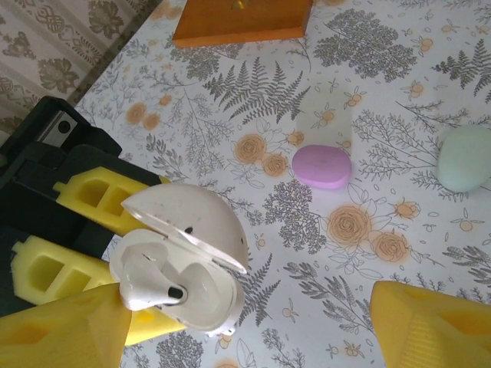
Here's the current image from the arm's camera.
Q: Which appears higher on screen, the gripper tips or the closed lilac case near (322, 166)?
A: The closed lilac case near (322, 166).
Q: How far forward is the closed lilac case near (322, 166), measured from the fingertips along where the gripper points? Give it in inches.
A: 8.2 in.
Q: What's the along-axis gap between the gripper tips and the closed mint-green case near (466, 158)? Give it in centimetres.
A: 16.8 cm.
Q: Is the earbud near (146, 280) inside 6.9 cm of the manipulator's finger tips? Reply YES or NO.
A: YES.
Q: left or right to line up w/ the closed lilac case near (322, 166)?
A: Right.
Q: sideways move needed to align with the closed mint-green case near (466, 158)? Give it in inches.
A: 7.4 in right.
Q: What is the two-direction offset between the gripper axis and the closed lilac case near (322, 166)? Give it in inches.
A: 2.9 in right and 1.5 in down.
